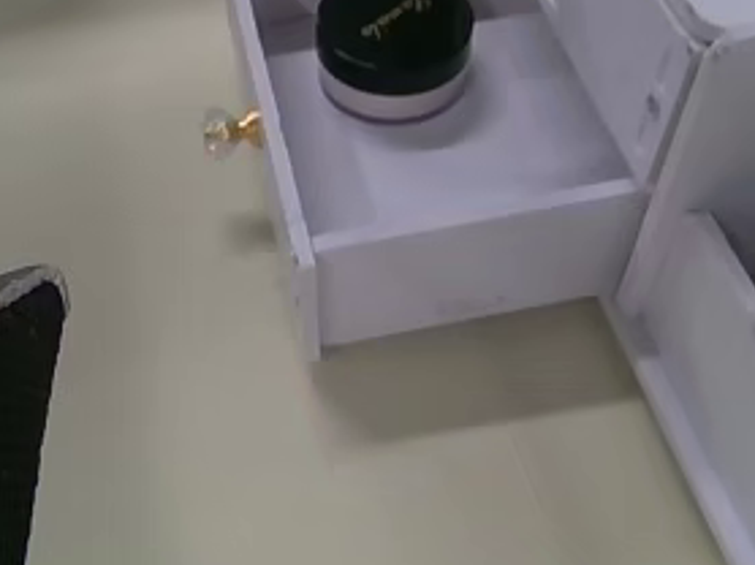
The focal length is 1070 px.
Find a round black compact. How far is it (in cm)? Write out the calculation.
Pixel: (392, 25)
Opposite edges: (319, 44), (468, 44)
Apparent size = 468 - 319 = 149 px
Real size ≈ 4.8 cm
Distance = focal length * real size / apparent size = 1070 * 4.8 / 149 = 34.5 cm
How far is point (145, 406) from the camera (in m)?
0.31
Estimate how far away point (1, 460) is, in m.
0.08
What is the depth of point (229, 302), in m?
0.33
